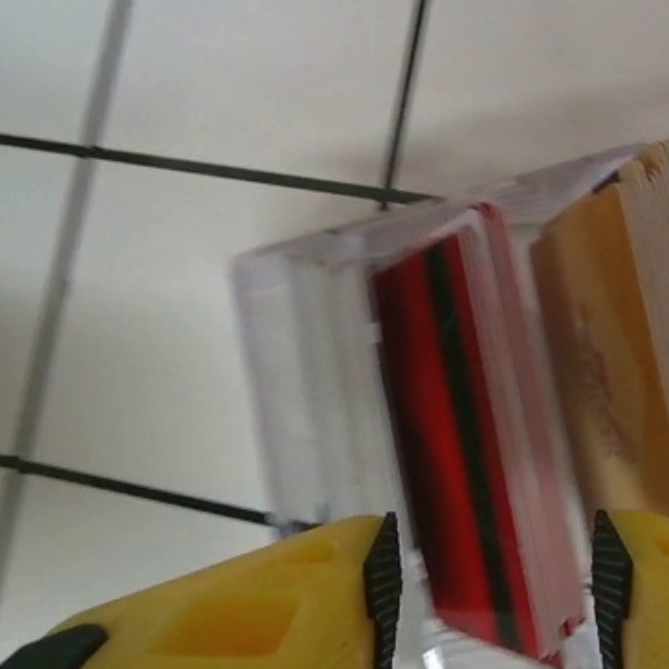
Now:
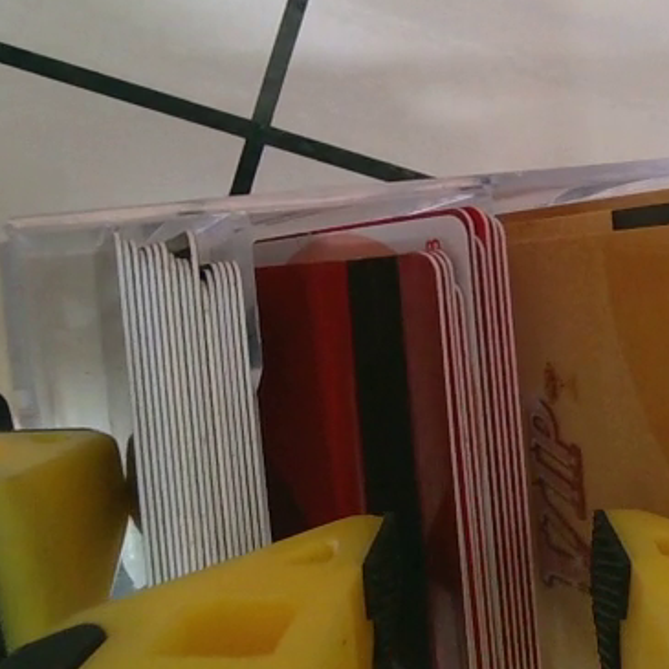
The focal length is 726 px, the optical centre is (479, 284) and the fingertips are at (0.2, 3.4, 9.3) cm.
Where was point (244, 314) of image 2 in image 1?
[362, 301]
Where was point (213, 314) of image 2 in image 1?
[343, 304]
